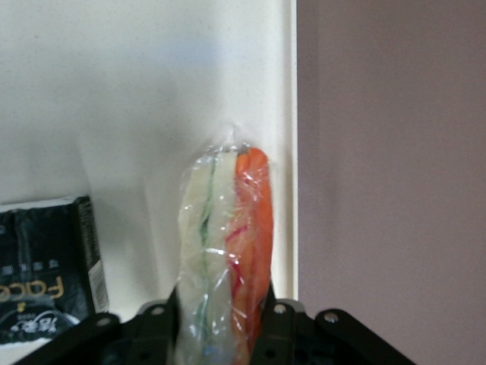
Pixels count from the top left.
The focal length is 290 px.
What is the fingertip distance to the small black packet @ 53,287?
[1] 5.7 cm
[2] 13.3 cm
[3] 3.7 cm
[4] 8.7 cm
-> 4
